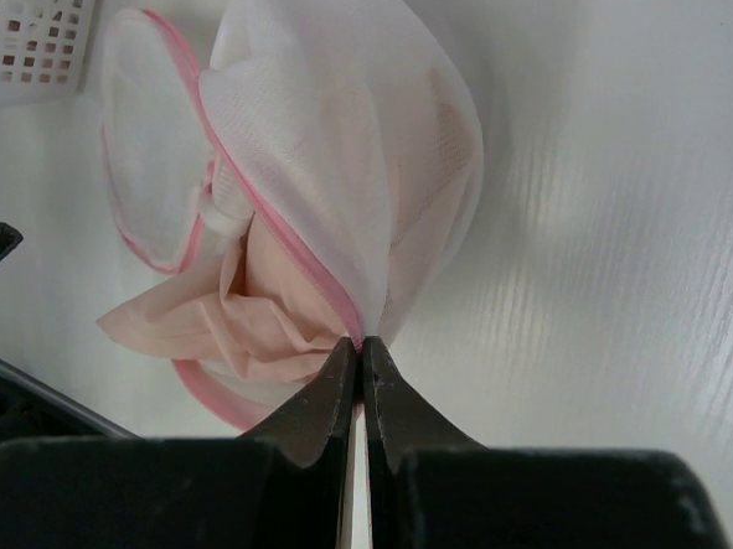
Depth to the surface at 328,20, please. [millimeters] 179 mm
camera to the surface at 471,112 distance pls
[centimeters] 20.9 cm
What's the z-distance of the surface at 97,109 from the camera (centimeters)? 35.9 cm
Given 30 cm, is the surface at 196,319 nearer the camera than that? yes
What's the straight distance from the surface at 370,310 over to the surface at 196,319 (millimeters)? 106 mm
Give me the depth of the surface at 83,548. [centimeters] 2.9 cm
